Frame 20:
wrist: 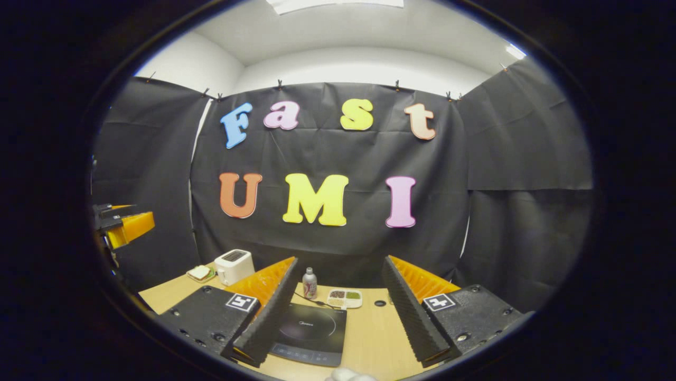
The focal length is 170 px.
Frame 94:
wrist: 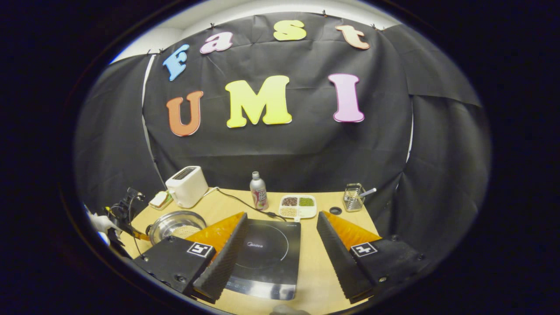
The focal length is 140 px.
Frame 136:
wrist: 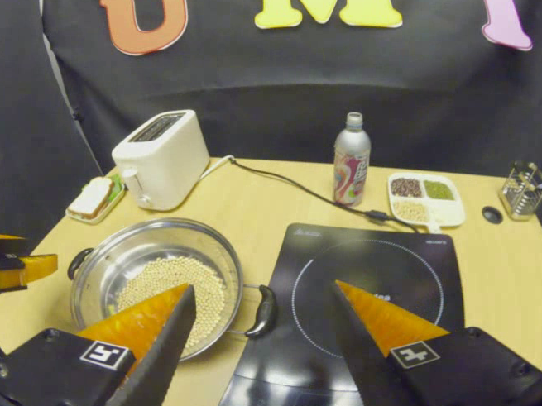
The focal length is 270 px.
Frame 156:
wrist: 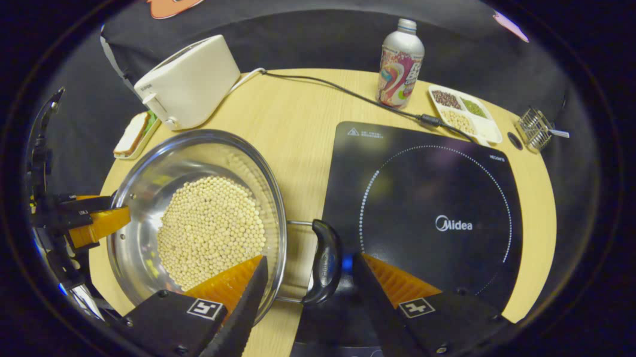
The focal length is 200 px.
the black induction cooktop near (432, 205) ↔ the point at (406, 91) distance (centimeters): 23
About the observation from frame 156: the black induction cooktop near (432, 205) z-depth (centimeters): 18
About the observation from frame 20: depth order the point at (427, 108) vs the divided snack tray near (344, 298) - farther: point at (427, 108)
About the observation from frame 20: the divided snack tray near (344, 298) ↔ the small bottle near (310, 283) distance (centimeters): 19
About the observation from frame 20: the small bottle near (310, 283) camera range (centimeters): 65
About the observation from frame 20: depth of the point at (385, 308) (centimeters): 57
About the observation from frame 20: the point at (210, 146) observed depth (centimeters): 95
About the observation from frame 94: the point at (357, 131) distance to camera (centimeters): 64
